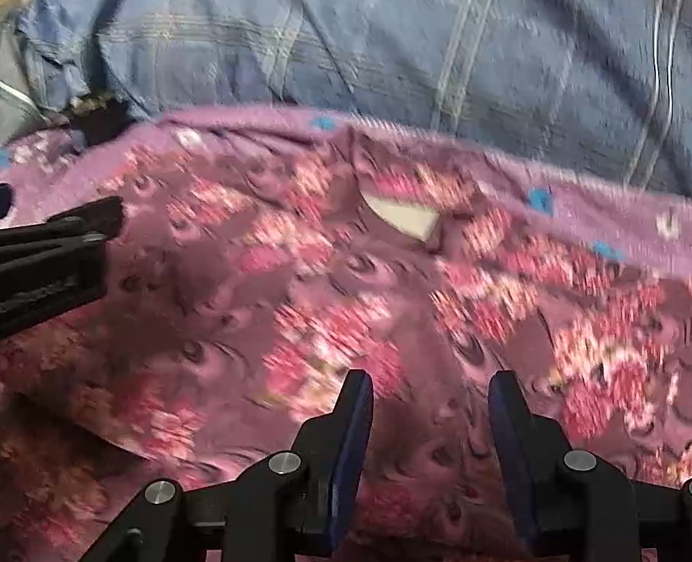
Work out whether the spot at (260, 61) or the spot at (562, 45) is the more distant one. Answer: The spot at (260, 61)
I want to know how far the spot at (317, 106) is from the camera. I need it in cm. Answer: 30.4 centimetres
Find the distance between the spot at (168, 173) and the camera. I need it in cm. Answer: 28.1 centimetres
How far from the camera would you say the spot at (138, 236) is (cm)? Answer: 22.9 centimetres
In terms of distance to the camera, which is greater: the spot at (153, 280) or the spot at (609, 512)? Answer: The spot at (153, 280)
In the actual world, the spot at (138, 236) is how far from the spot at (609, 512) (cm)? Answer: 24.9 centimetres
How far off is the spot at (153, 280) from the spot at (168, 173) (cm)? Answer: 11.4 centimetres
